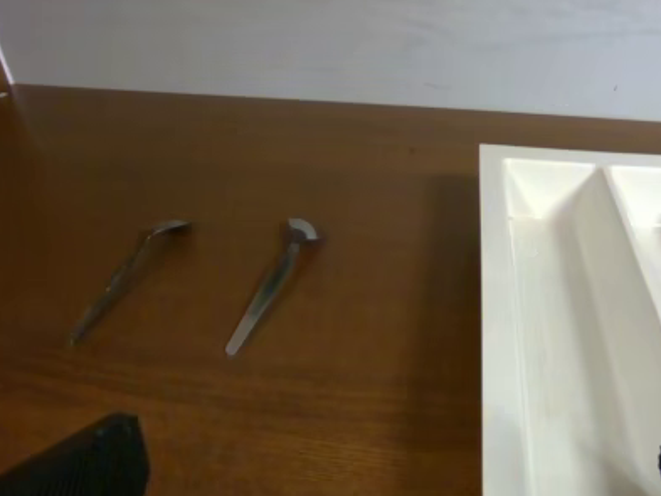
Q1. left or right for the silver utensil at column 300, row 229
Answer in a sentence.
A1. Relative to my fingers, the silver utensil at column 300, row 229 is on my left.

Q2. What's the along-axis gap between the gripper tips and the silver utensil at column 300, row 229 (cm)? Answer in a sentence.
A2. The gripper's remaining advance to be level with the silver utensil at column 300, row 229 is 30.9 centimetres.

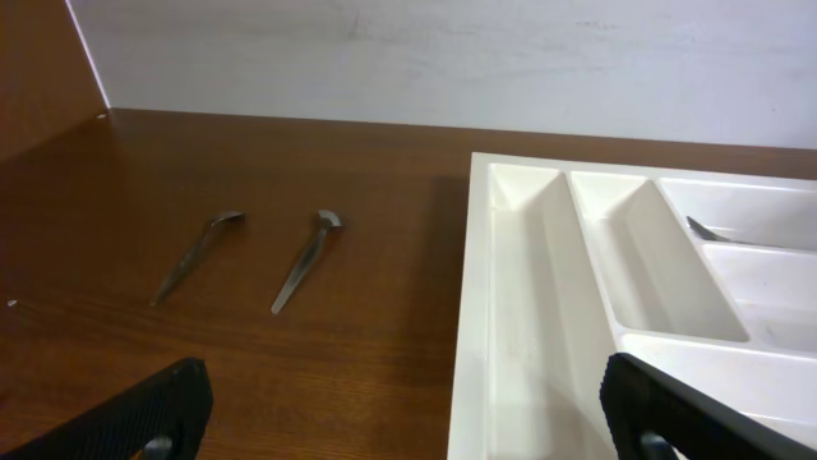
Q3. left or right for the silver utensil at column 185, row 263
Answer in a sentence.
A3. Relative to my fingers, the silver utensil at column 185, row 263 is on my left.

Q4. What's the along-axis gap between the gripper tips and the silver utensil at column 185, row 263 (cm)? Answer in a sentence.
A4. The gripper's remaining advance to be level with the silver utensil at column 185, row 263 is 24.0 centimetres.

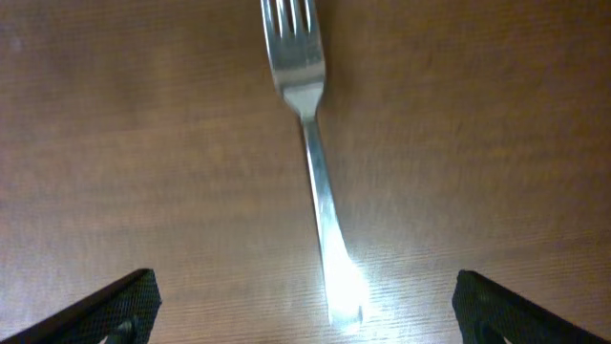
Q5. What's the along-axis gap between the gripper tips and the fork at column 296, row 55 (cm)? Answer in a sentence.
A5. The gripper's remaining advance to be level with the fork at column 296, row 55 is 8.2 centimetres.

